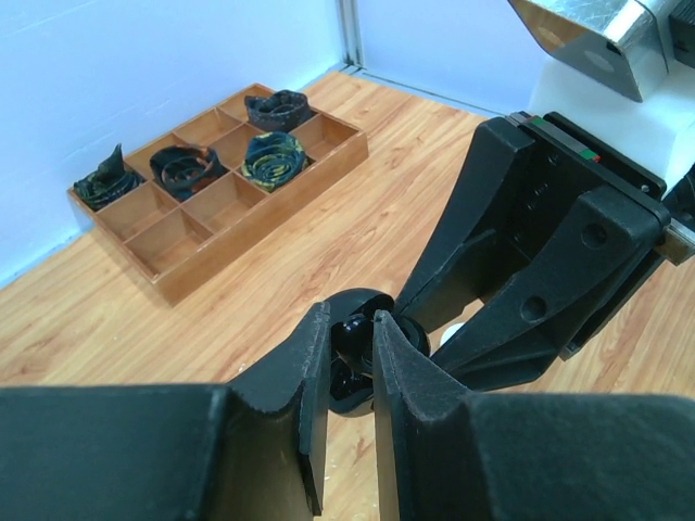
[request] Is the point at <619, 36> nearer to the camera than the point at <212, 147>, or the other way round?
[reply] the point at <619, 36>
[request] For this image, is the point at <642, 33> less than 200 millimeters away from the camera? Return a boolean.
[reply] true
[request] How much farther than the point at <193, 282> is the point at <205, 75> from the camera?
[reply] ~174 millimeters
[request] does the point at <677, 344> sit closer to the lens than the point at <449, 137> does
Return a boolean.
[reply] true
[request] Straight-line distance, the point at <642, 33> to the point at <449, 137>?
[reply] ~567 millimeters
